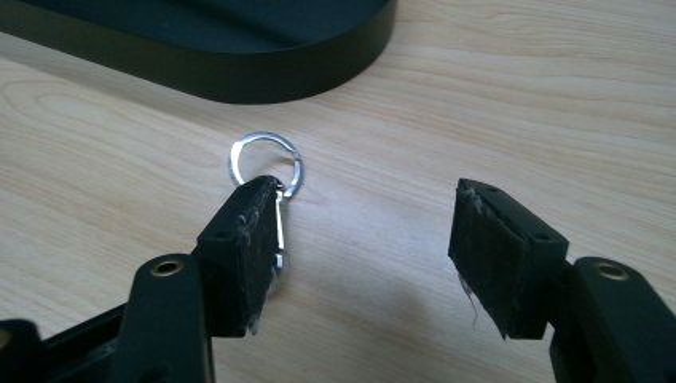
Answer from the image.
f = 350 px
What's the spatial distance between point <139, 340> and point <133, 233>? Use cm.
9.6
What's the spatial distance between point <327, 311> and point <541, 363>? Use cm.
7.2
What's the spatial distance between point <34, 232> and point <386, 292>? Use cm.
13.7
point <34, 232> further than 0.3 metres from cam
no
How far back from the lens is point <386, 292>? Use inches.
4.8
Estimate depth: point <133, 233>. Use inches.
5.2
